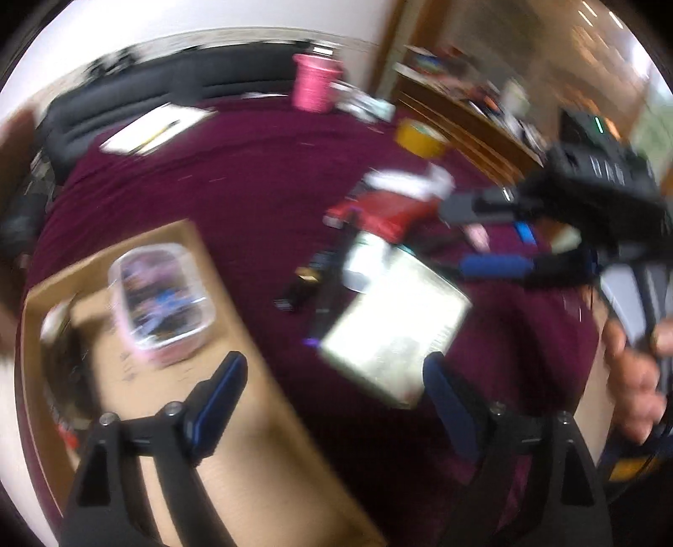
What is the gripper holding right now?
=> Nothing
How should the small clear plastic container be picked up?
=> Grip it gently by its sides and keep it level so the contents don't spill.
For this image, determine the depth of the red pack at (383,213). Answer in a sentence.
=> It's roughly 26.8 cm from the lens.
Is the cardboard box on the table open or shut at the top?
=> The cardboard box is open at the top.
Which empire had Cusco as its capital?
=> The Inca Empire
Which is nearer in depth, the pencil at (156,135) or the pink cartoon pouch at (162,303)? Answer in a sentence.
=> That's the pink cartoon pouch.
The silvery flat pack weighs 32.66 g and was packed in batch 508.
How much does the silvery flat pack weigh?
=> The silvery flat pack weighs 32.66 g.
